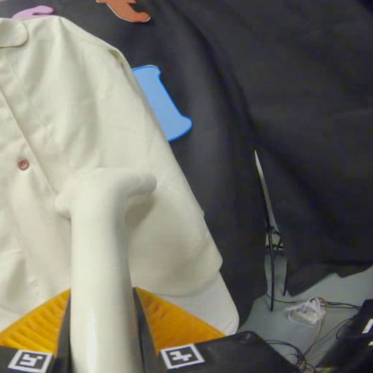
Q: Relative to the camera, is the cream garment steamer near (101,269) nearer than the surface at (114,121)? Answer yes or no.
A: Yes
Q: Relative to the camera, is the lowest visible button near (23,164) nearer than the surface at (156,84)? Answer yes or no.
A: Yes
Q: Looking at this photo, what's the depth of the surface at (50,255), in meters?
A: 0.226 meters
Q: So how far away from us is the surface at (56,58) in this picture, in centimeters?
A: 27.3 centimeters
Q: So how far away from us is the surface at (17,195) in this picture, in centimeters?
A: 22.0 centimeters
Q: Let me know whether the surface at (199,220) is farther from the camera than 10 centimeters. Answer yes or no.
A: Yes
